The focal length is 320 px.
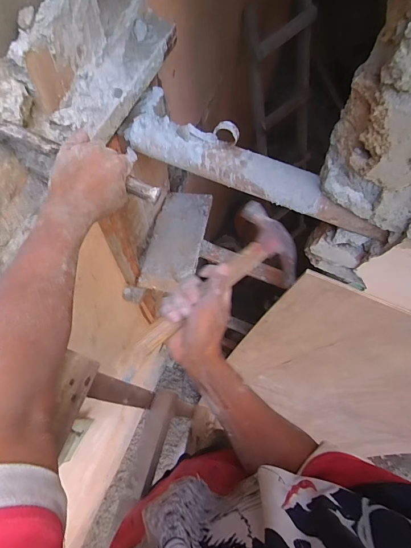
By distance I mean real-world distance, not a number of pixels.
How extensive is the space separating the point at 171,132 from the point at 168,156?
45 millimetres

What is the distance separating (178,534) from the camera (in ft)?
0.84

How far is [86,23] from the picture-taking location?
50.0 cm

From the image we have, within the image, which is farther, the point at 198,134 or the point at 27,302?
the point at 198,134

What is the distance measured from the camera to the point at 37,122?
1.662 ft

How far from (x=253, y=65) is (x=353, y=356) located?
4.333 feet

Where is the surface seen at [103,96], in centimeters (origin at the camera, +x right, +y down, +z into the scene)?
(-17.7, -30.9, 55.7)

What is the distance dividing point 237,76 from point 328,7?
550 millimetres

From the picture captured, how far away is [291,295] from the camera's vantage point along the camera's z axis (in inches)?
36.19

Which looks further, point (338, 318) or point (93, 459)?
point (93, 459)

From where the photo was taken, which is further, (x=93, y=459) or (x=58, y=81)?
(x=93, y=459)

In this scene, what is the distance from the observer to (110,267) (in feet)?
3.04

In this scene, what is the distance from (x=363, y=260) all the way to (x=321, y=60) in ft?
5.31

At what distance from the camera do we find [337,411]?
1862mm

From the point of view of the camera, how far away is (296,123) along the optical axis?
2252 millimetres

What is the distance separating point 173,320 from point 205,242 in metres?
0.71

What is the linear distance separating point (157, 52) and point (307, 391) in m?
1.73

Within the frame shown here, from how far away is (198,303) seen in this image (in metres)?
0.41

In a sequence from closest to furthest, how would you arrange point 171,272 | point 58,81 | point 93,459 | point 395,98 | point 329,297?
point 395,98 → point 58,81 → point 329,297 → point 171,272 → point 93,459

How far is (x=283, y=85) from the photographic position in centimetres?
215.1

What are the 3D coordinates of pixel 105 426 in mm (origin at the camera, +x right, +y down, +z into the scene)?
(-515, 784, 1641)

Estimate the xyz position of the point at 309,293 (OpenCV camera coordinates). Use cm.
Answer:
(27.9, 5.1, 86.0)

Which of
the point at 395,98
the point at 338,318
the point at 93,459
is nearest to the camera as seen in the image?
the point at 395,98
